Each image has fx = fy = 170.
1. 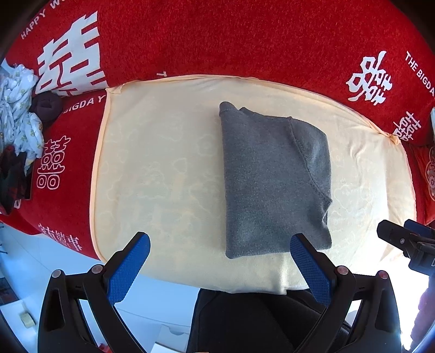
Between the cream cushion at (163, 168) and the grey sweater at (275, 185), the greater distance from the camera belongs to the cream cushion.
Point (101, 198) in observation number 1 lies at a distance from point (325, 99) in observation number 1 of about 26.7 in.
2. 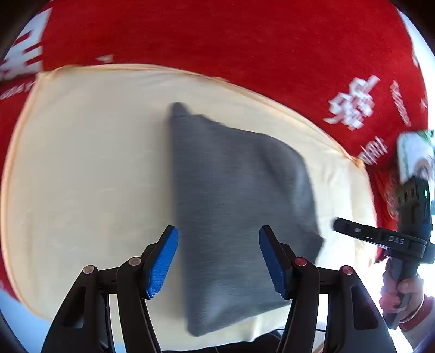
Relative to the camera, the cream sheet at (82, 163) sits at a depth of 7.2 in.
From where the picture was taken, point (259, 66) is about 10.0 in away.
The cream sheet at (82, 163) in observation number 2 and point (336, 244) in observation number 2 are 21.9 in apart.
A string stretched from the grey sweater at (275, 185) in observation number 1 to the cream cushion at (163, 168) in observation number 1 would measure 9.1 in.
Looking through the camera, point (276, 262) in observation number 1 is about 12.2 in away.
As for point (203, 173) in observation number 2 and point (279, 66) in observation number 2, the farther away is point (279, 66) in observation number 2.
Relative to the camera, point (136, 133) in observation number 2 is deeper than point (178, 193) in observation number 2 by 1.4 in.
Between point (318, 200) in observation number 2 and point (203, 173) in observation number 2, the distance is 11.4 in.
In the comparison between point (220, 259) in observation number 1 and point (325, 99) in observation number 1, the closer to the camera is point (220, 259) in observation number 1.
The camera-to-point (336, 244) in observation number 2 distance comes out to 13.1 in.
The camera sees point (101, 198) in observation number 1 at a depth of 13.6 in.
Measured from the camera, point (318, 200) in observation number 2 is 13.1 in away.
